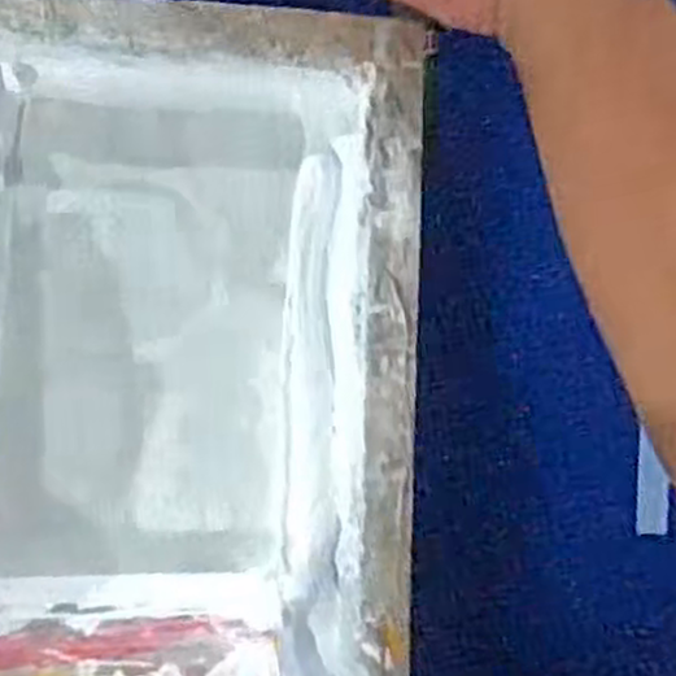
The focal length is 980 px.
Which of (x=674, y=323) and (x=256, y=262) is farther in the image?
(x=256, y=262)

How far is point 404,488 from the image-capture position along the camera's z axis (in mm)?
423

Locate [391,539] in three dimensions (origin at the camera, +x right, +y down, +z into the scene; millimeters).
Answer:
(22, 86, 422)

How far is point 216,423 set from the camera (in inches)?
17.70

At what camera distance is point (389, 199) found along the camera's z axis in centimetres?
42.0

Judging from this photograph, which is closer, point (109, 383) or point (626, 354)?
point (626, 354)

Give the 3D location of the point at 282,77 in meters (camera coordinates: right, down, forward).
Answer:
(-0.024, -0.112, 0.417)

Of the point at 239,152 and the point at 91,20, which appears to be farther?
the point at 239,152

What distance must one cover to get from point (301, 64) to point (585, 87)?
118 mm

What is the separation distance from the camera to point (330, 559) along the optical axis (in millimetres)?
450

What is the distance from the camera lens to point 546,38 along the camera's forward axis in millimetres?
383

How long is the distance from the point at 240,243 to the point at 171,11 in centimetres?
10.7

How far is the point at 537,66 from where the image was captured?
39.1 cm

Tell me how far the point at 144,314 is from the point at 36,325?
0.048 m

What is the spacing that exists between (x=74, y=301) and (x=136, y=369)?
4.1 cm

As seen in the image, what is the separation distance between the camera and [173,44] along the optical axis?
0.402 metres

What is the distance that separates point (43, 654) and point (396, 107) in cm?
27.2

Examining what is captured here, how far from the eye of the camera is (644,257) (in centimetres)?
37.0

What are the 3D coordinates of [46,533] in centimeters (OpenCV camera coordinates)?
(-13.0, 8.7, 42.9)

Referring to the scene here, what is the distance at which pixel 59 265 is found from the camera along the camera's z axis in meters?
0.431

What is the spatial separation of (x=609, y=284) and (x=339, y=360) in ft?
0.429
